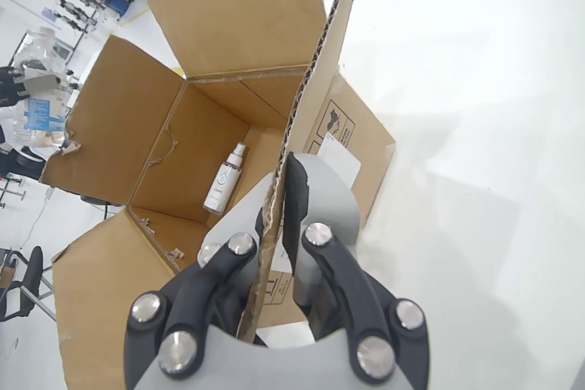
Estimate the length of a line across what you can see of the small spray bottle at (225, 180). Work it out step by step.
Real size ~ 13.1 cm
Edge pixels: (211, 212), (242, 143)
Size in pixels = sqrt((242 - 211)**2 + (212 - 143)**2) = 76 px
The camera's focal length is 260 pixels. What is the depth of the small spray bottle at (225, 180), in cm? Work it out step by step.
Depth = focal length * real size / size in pixels = 260 * 13.1 / 76 = 44.8 cm
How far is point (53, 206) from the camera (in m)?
3.438
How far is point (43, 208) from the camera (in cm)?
370.7
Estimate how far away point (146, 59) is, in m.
0.341
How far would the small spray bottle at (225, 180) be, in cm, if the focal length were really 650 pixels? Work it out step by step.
Depth = focal length * real size / size in pixels = 650 * 13.1 / 76 = 112.0 cm
